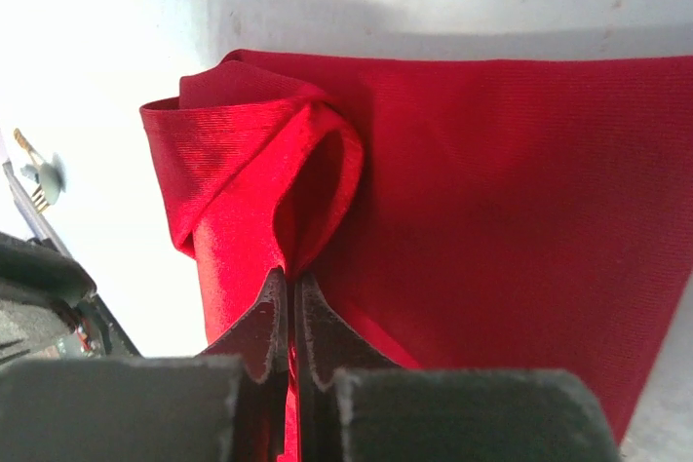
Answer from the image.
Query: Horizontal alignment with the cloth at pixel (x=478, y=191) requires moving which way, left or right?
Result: It's right for the cloth.
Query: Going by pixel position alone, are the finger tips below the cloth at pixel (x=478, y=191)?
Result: Yes.
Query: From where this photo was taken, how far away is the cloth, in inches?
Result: It's about 3.7 inches away.
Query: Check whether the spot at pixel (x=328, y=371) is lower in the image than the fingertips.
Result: Yes.
